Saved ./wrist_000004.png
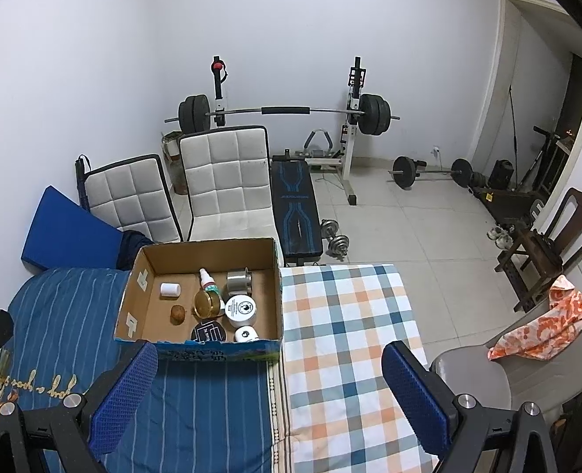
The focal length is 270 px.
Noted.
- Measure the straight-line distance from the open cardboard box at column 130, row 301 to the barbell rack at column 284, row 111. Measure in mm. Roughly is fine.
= 1591
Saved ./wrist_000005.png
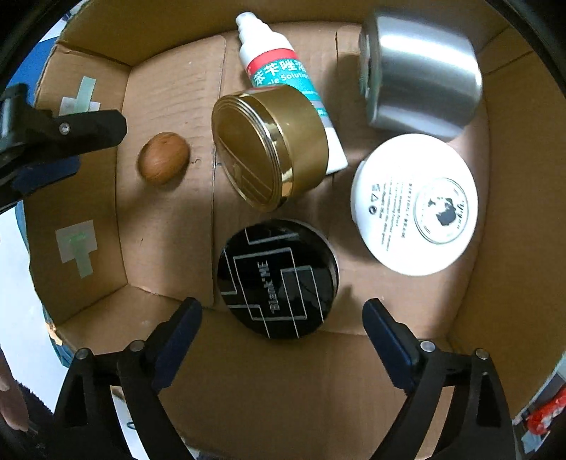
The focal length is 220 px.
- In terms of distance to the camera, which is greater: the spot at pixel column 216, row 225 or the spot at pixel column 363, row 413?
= spot at pixel column 216, row 225
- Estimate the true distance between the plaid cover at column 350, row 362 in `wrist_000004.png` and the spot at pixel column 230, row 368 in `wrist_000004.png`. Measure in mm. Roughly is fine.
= 247
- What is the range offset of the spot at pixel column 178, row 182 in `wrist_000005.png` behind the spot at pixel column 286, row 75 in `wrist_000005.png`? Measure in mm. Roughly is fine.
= 57
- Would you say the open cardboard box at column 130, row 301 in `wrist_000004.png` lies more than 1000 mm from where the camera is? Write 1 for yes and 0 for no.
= 0
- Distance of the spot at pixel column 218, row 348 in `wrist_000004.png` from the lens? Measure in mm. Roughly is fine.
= 433
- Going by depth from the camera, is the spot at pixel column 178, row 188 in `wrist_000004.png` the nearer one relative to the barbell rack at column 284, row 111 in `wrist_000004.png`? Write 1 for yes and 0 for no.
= 0
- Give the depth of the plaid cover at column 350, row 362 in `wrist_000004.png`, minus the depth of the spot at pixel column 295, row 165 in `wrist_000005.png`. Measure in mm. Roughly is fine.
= 434
